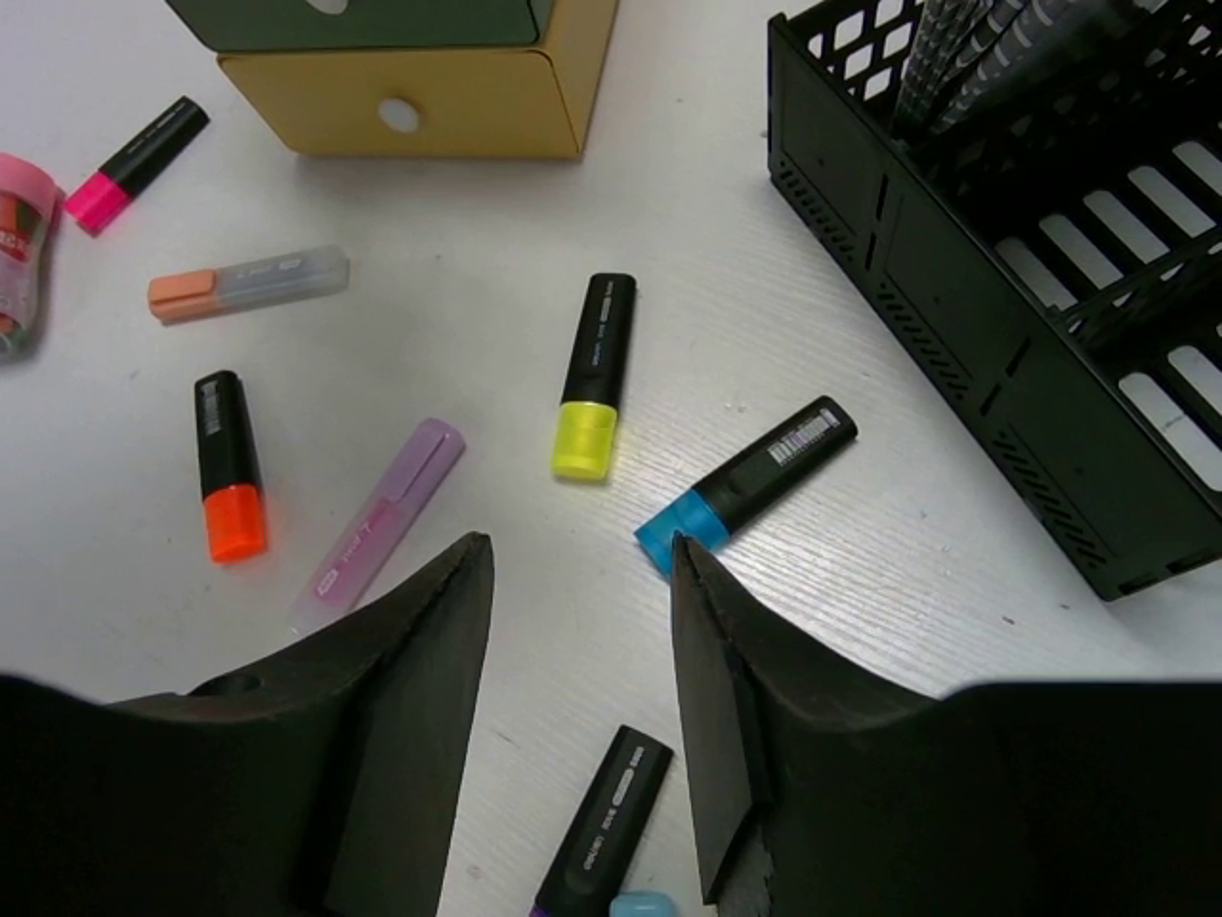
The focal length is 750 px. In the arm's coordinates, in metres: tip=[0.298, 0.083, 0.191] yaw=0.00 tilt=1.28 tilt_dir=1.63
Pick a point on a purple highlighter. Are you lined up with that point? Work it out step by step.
Purple highlighter: at (434, 447)
Going straight down, the gripper lands at: (676, 669)
Error right in the picture ≈ -0.109 m
Error up in the picture ≈ 0.101 m
Picture right, in the arm's axes = (cos(yaw), sin(yaw)) = (cos(0.00), sin(0.00)) = (1.000, 0.000)
Picture up, in the arm's axes = (-sin(yaw), cos(yaw)) = (0.000, 1.000)
Move = error right × picture right + error up × picture up = -0.109 × (1.000, 0.000) + 0.101 × (0.000, 1.000) = (-0.109, 0.101) m
New position = tip + move = (0.298, 0.083) + (-0.109, 0.101) = (0.189, 0.184) m
Distance to move = √((-0.109)² + 0.101²) = 0.149 m
Lined up (within 0.02 m)? 0.149 ≥ 0.02, so no
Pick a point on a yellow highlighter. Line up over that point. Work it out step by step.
Yellow highlighter: at (604, 333)
Going straight down, the gripper lands at: (676, 669)
Error right in the picture ≈ -0.028 m
Error up in the picture ≈ 0.154 m
Picture right, in the arm's axes = (cos(yaw), sin(yaw)) = (cos(0.00), sin(0.00)) = (1.000, 0.000)
Picture up, in the arm's axes = (-sin(yaw), cos(yaw)) = (0.000, 1.000)
Move = error right × picture right + error up × picture up = -0.028 × (1.000, 0.000) + 0.154 × (0.000, 1.000) = (-0.028, 0.154) m
New position = tip + move = (0.298, 0.083) + (-0.028, 0.154) = (0.270, 0.237) m
Distance to move = √((-0.028)² + 0.154²) = 0.157 m
Already lined up (within 0.02 m)? 0.157 ≥ 0.02, so no
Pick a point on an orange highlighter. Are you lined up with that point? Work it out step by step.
Orange highlighter: at (231, 486)
Going straight down, the gripper lands at: (676, 669)
Error right in the picture ≈ -0.215 m
Error up in the picture ≈ 0.089 m
Picture right, in the arm's axes = (cos(yaw), sin(yaw)) = (cos(0.00), sin(0.00)) = (1.000, 0.000)
Picture up, in the arm's axes = (-sin(yaw), cos(yaw)) = (0.000, 1.000)
Move = error right × picture right + error up × picture up = -0.215 × (1.000, 0.000) + 0.089 × (0.000, 1.000) = (-0.215, 0.089) m
New position = tip + move = (0.298, 0.083) + (-0.215, 0.089) = (0.083, 0.172) m
Distance to move = √((-0.215)² + 0.089²) = 0.233 m
Lined up (within 0.02 m)? 0.233 ≥ 0.02, so no
